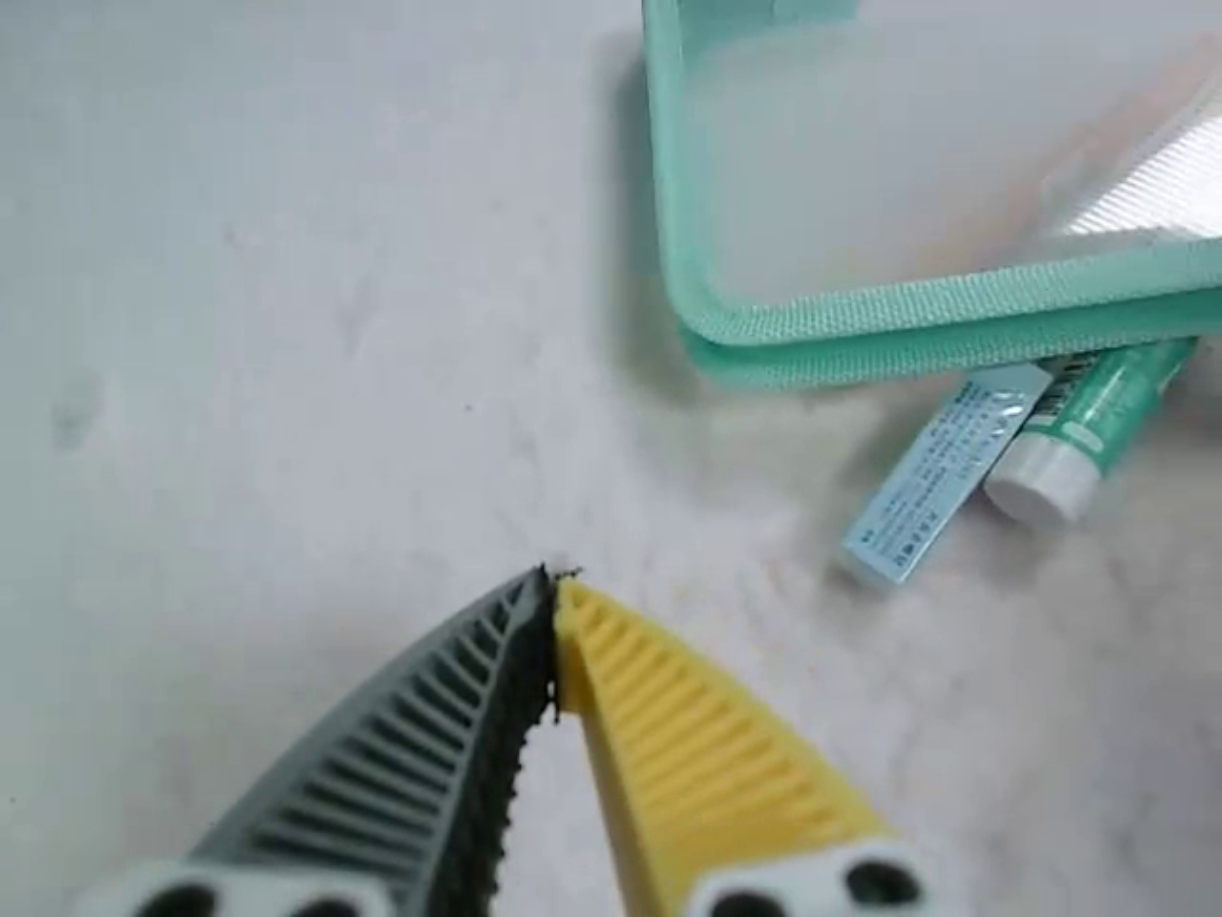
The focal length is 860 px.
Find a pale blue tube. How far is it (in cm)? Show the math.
Location: (936, 484)
Opposite edges: (861, 572), (1021, 365)
Apparent size = √((1021 − 861)² + (572 − 365)²) = 262 px
Real size ≈ 5.8 cm
Depth = focal length × real size ÷ apparent size = 860 × 5.8 ÷ 262 = 19.0 cm
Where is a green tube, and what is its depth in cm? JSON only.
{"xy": [1074, 436], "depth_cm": 17.6}
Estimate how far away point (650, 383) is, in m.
0.217
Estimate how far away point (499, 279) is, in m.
0.235
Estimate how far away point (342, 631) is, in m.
0.206
